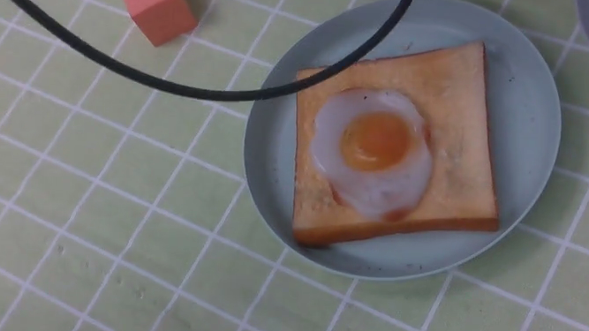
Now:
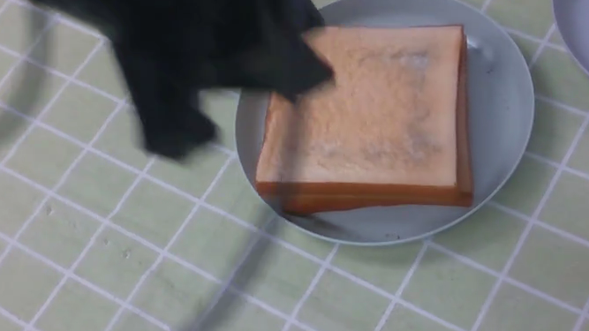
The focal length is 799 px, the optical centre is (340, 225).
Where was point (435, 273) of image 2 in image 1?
[463, 304]
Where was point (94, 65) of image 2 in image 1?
[98, 92]
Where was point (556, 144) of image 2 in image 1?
[587, 156]
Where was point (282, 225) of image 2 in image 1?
[298, 259]
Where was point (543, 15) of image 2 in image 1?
[567, 13]
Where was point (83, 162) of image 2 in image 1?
[92, 197]
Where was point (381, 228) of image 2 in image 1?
[402, 257]
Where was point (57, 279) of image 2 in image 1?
[72, 323]
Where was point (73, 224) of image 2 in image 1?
[86, 264]
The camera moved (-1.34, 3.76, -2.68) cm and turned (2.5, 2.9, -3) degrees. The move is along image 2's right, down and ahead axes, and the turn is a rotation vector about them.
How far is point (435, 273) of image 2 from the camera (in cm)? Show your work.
Match in image 1: (463, 304)
Lens distortion: small
With the camera's turn undone = (463, 304) rotated by (-2.5, -2.9, 3) degrees = (417, 344)
Disparity in y = 344 - 273 = 71 px
Pixels from centre = 344 - 225 = 119 px
Depth = (focal length * move down - pixels from centre * move ahead) / disparity = (799 * 3.76 - 119 * (-2.68)) / 71 = (3004.24 - (-318.92)) / 71 = 3323.16 / 71 = 46.8 cm
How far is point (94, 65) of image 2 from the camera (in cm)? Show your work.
Match in image 1: (98, 92)
Lens distortion: small
With the camera's turn undone = (98, 92) rotated by (-2.5, -2.9, 3) degrees = (61, 112)
Disparity in y = 112 - 65 = 47 px
Pixels from centre = 112 - 225 = -113 px
Depth = (focal length * move down - pixels from centre * move ahead) / disparity = (799 * 3.76 - (-113) * (-2.68)) / 47 = (3004.24 - 302.84) / 47 = 2701.4 / 47 = 57.5 cm
